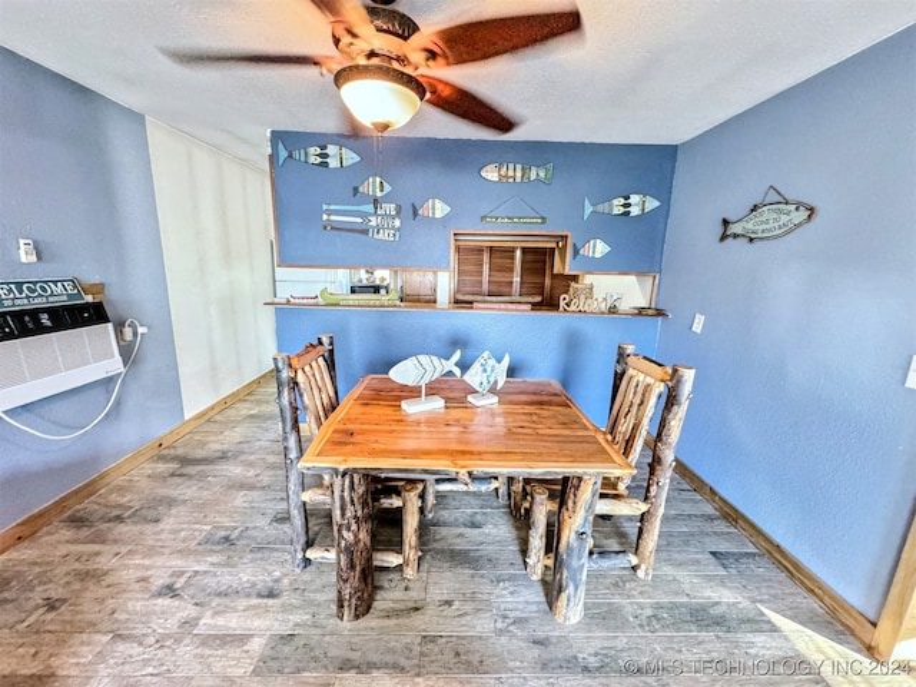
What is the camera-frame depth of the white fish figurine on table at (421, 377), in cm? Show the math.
Edge pixels: (387, 374), (461, 374)
Physical span parallel to the image plane ≈ 33.3 cm
Span in pixels = 461 - 387 = 74 px
Focal length ≈ 380 px
Depth = focal length * physical span / span in pixels = 380 * 33.3 / 74 = 171.0 cm
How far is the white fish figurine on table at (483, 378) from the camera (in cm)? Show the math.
Edge pixels: (485, 350), (485, 406)
Physical span parallel to the image plane ≈ 26.7 cm
Span in pixels = 406 - 350 = 56 px
Depth = focal length * physical span / span in pixels = 380 * 26.7 / 56 = 181.2 cm
